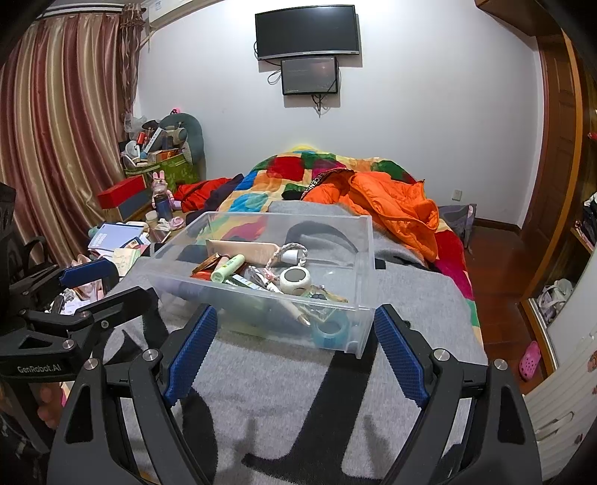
Query: What's the distance from my viewpoint to the surface at (113,161)? Report lengths in cm.
Result: 141
Query: Does the gap between the lens and the surface at (292,246) exceed 20 cm? True or false?
Result: true
Query: Find the depth of the surface at (476,235). Report lengths in cm.
Result: 152
Query: What's the distance between the surface at (111,160) and the surface at (476,235)? Report lengths in cm.
Result: 316
Query: which one is more distant the surface at (101,196) or the surface at (429,238)
Result: surface at (101,196)
